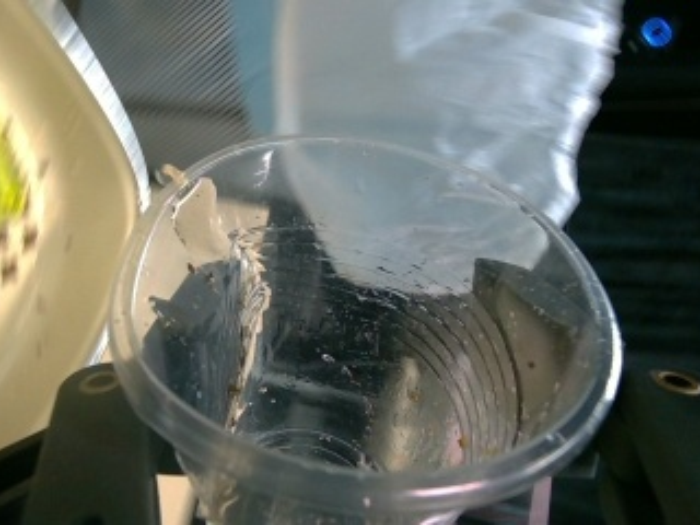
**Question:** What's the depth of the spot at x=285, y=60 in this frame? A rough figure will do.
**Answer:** about 0.19 m

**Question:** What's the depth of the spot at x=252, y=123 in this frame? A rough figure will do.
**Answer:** about 0.21 m

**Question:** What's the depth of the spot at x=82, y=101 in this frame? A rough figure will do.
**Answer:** about 0.14 m

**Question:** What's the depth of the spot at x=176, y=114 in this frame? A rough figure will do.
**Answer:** about 0.25 m

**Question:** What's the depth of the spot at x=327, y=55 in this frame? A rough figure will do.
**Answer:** about 0.19 m

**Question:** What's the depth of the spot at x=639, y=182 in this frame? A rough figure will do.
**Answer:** about 1.17 m

